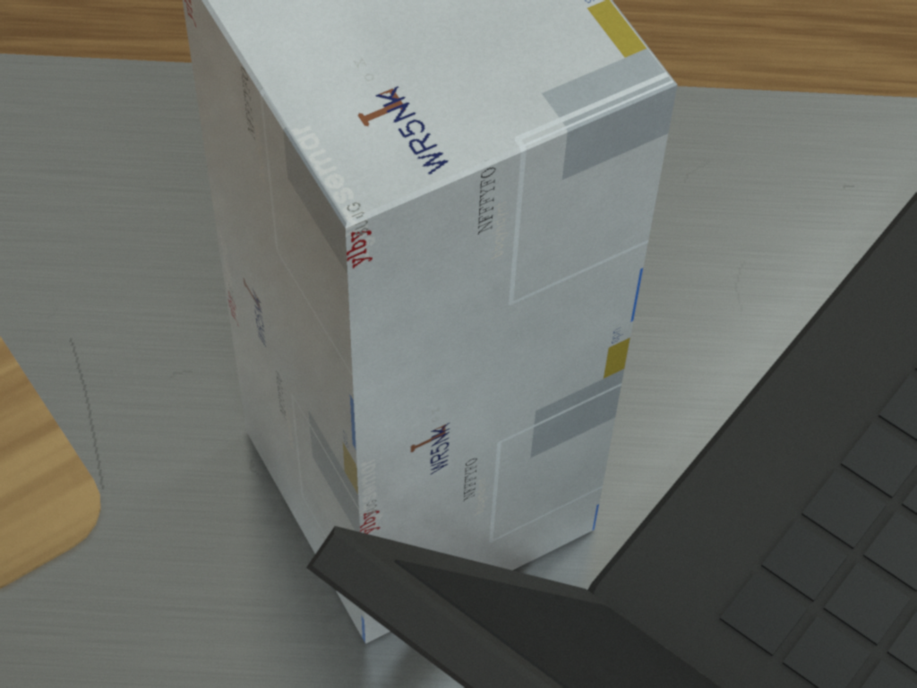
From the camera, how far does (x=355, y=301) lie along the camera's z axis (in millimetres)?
357

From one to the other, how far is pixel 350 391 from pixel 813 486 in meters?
0.170

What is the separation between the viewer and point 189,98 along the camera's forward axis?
587mm

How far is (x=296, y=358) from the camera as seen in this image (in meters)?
0.422

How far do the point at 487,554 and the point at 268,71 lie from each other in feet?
0.575

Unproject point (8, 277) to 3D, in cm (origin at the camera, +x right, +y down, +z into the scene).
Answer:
(-12.9, -1.9, 55.1)

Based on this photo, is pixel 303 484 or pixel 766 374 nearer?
pixel 303 484

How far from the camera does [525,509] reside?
0.477m

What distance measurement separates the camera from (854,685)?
18.85 inches

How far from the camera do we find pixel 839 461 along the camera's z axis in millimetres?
512

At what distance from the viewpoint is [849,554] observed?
49.8cm

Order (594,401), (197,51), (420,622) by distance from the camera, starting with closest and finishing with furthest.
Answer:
(420,622) → (197,51) → (594,401)

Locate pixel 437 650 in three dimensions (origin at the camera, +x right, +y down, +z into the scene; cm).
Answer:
(-0.3, 4.7, 29.3)

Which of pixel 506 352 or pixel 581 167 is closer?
pixel 581 167

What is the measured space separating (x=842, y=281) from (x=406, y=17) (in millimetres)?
223

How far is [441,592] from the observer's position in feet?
0.998

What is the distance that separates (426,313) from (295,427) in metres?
0.094

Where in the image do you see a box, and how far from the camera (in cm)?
(432, 255), 35.8 cm
